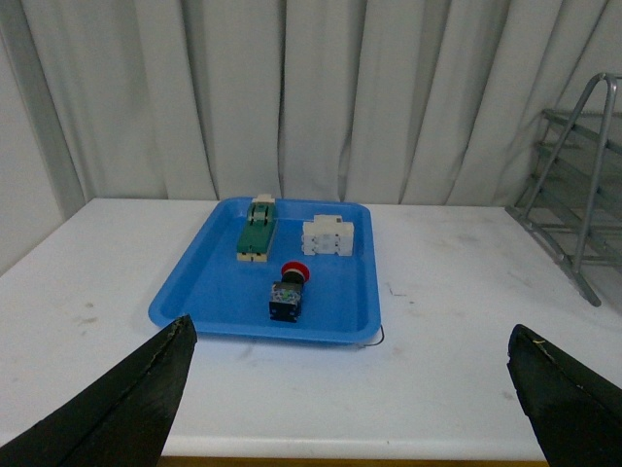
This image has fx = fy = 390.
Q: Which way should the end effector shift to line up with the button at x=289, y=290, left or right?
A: Looks like left.
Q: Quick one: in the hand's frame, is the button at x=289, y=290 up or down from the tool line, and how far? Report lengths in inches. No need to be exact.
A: The gripper should go 9 in down.
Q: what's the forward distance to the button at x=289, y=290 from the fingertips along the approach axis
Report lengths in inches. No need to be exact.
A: 12 in from the fingertips.
